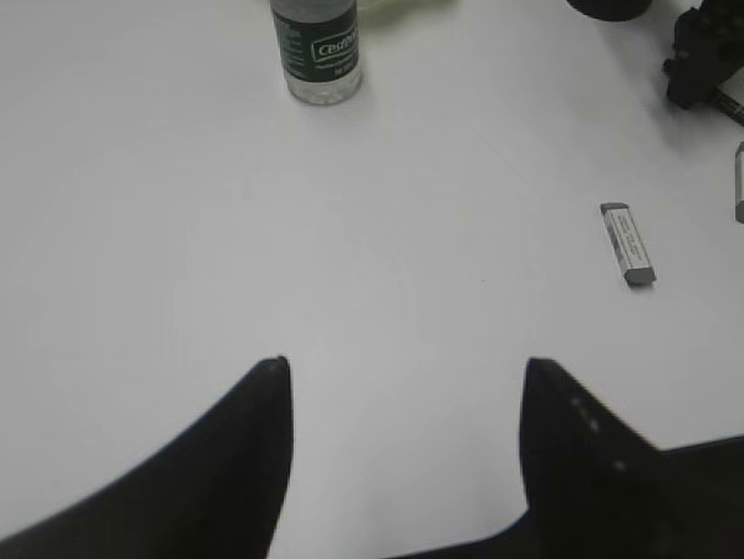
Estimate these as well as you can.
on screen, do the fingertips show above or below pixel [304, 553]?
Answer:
Above.
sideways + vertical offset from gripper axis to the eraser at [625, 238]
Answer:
Right by 14.5 centimetres, down by 6.6 centimetres.
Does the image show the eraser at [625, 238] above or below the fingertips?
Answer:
Above.
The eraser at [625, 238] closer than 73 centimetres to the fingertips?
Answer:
Yes.
